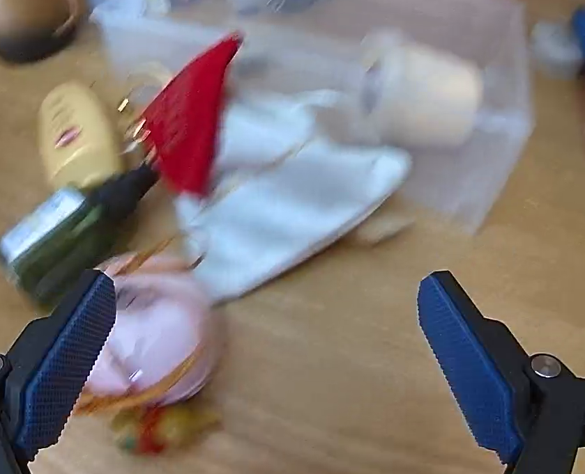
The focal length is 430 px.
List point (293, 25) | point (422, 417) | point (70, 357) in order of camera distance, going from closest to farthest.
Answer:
point (70, 357), point (422, 417), point (293, 25)

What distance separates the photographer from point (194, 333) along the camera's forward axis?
0.15m

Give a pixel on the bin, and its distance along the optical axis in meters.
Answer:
(502, 148), 0.178 meters

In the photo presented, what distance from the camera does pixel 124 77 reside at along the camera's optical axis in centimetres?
26.1

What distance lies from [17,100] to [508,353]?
355mm

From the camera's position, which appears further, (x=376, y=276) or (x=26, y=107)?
(x=26, y=107)

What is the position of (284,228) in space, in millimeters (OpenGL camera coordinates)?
(-4, 4, -196)

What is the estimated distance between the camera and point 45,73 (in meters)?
0.30

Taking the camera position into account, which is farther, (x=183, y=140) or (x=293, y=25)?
(x=293, y=25)

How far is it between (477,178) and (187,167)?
0.460 ft

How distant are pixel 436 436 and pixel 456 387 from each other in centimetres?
9.3

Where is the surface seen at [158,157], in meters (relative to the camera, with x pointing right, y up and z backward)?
(-0.068, 0.039, -0.208)

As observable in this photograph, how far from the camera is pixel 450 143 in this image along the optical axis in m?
0.19

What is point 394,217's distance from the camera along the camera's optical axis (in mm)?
218

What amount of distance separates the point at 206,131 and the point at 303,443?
0.14 m

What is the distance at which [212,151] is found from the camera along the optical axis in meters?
0.18

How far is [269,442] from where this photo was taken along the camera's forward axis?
0.16m

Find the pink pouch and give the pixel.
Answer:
(160, 336)

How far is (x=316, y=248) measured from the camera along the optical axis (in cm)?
20.1
